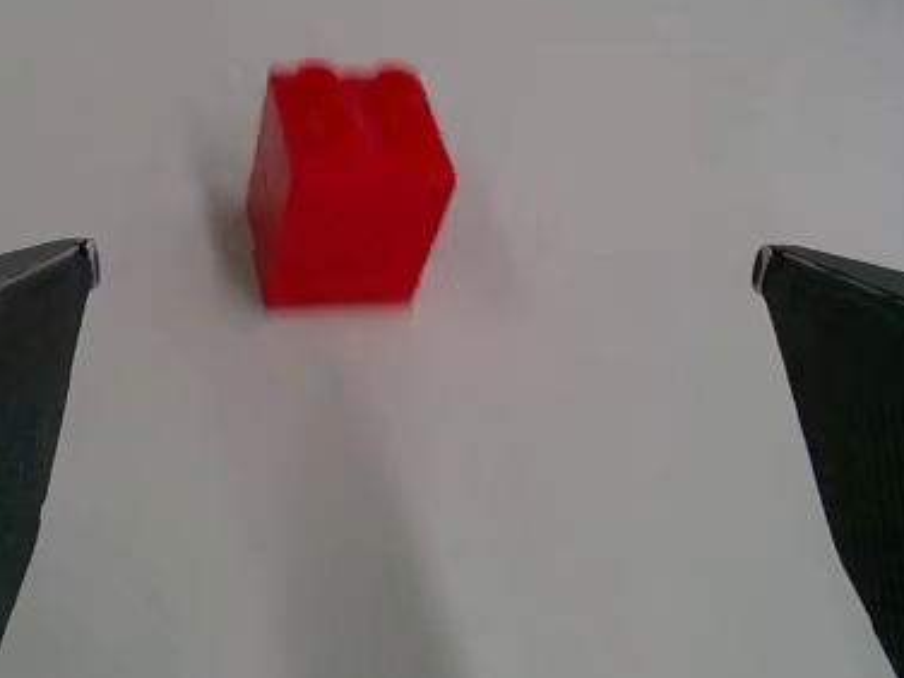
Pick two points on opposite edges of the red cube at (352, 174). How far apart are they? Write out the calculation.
Physical size ~ 4.7 cm
Opposite edges: (352, 70), (352, 306)
Apparent size = 306 - 70 = 236 px
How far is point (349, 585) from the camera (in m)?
0.150
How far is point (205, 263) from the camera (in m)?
0.196
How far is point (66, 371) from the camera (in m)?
0.095
